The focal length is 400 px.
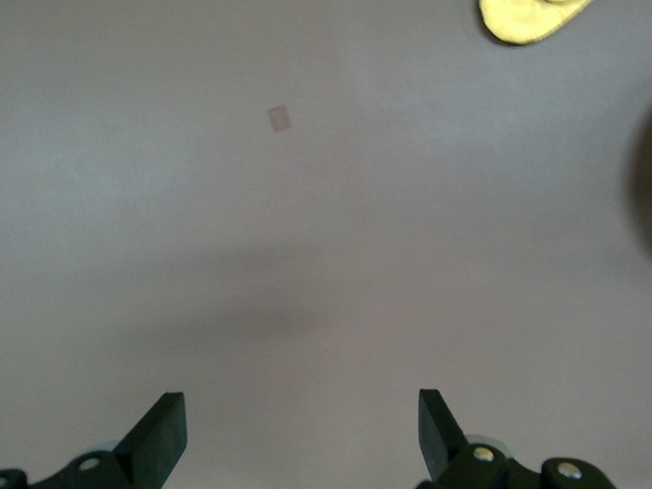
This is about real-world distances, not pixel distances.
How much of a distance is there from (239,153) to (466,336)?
0.39 meters

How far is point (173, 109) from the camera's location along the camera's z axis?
0.51 m

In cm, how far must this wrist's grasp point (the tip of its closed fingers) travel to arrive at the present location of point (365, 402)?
44.0

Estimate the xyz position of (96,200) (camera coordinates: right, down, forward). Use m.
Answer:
(-0.323, -0.068, 0.543)

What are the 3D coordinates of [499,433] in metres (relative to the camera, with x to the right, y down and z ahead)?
(0.245, 0.265, 0.562)

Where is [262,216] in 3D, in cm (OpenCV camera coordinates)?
(-8.8, -4.3, 52.0)

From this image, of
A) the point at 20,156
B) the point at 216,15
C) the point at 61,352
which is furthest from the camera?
the point at 61,352

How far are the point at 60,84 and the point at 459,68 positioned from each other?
515mm

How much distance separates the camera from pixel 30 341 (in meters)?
0.59

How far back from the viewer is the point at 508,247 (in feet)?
1.68

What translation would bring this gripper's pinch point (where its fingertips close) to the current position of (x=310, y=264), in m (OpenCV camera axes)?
(-0.015, -0.041, 0.369)

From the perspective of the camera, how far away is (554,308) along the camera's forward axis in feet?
1.71

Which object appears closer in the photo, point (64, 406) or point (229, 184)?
point (229, 184)

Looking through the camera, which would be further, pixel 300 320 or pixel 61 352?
pixel 61 352

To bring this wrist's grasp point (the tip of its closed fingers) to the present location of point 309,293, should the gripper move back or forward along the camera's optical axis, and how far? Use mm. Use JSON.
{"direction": "forward", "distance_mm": 378}

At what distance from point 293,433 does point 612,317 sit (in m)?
0.47

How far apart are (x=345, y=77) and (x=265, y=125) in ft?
0.38

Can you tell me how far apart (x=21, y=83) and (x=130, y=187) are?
195mm

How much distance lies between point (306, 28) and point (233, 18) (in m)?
0.09

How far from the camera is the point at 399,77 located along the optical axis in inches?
19.03

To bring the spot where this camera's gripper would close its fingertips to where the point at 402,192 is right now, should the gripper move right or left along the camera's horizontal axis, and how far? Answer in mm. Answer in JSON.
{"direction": "right", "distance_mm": 105}

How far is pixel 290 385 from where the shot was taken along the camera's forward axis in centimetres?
57.3

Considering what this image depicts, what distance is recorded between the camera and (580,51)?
0.46 m

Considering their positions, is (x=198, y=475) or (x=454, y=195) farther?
(x=198, y=475)

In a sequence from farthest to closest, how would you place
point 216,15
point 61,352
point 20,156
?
point 61,352
point 20,156
point 216,15

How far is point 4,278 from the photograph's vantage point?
0.58 meters

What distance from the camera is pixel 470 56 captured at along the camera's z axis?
47.3cm
